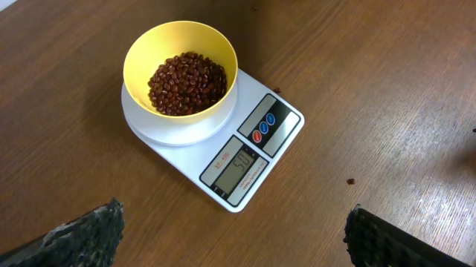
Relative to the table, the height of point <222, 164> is 2.1 cm.
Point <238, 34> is 0.0 cm above the table.
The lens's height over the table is 30.4 cm.
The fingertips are 20.3 cm off the table.
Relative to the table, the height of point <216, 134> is 2.5 cm.
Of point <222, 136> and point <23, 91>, point <222, 136> is higher.
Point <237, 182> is 1.8 cm above the table.
